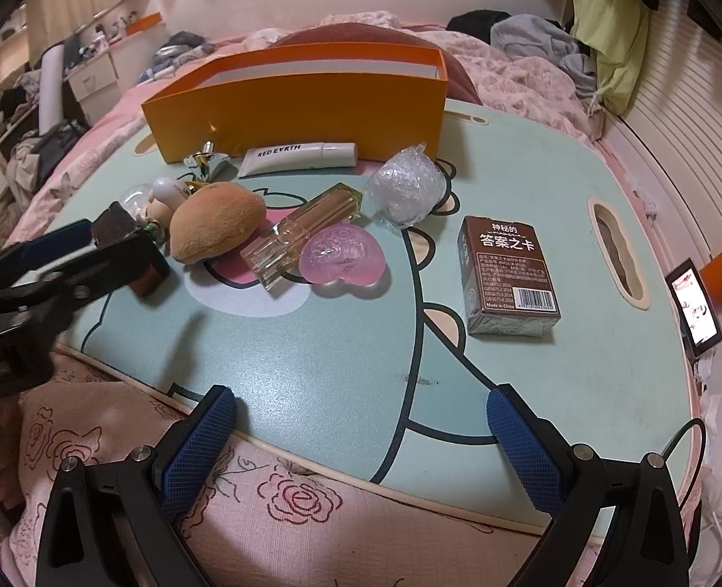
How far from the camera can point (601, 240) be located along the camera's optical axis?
0.165 m

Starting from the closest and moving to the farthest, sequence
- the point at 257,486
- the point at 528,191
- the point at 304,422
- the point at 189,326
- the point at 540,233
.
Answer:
1. the point at 257,486
2. the point at 304,422
3. the point at 189,326
4. the point at 540,233
5. the point at 528,191

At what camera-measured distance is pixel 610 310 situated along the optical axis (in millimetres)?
134

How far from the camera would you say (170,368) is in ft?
0.384

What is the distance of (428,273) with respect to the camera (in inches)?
5.79

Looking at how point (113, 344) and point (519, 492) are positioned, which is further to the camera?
point (113, 344)

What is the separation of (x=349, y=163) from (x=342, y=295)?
10.0 cm

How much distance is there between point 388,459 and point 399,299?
2.79 inches

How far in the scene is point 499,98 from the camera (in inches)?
17.52

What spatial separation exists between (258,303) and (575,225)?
21.3 cm

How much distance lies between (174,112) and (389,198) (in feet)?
0.623

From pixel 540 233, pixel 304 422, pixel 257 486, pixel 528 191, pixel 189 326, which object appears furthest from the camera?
pixel 528 191

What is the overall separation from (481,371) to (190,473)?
0.116 metres

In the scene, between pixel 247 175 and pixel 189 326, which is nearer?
pixel 189 326

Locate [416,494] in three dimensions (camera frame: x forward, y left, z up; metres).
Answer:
(0.091, -0.020, -0.073)

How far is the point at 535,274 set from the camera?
0.395 feet

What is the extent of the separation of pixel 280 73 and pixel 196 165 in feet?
0.496

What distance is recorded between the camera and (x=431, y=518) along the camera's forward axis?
0.272ft

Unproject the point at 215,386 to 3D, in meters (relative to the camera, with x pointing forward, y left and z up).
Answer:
(0.100, 0.055, -0.035)

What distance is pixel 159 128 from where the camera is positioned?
18.6 centimetres

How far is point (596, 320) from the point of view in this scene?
0.430ft

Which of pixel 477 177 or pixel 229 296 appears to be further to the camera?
pixel 477 177

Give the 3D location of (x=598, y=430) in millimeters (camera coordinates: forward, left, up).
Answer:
(98, -113, -64)
